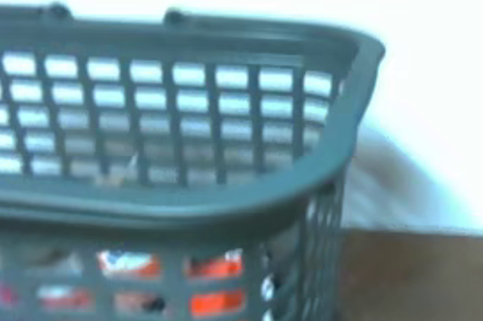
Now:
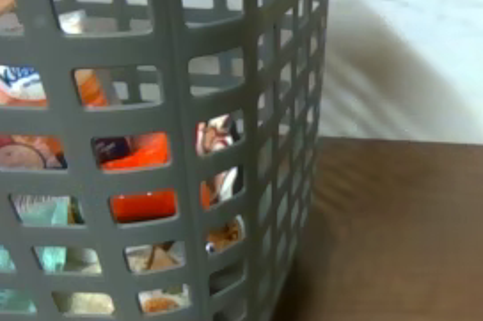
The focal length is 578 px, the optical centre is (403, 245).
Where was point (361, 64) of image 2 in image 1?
[370, 170]
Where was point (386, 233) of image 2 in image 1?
out of view
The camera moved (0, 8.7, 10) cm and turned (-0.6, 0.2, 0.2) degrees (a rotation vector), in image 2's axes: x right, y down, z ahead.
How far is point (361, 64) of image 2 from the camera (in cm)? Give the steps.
Match in image 1: (370, 170)
Lens distortion: small
Corrected for the turn = (370, 170) rotated by (0.6, -0.2, -0.2) degrees = (368, 164)
Parallax in y = 164 - 64 = 100 px
Pixels from centre = 164 - 245 = -81 px
Depth = (focal length · move down - pixels from centre · move ahead) / parallax = (578 · 8.7 - (-81) · 10) / 100 = (5028.6 - (-810)) / 100 = 5838.6 / 100 = 58.4 cm
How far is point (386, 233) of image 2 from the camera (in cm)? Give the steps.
Match in image 1: out of view, so can't triangulate
Depth by eye ≈ 47.0 cm
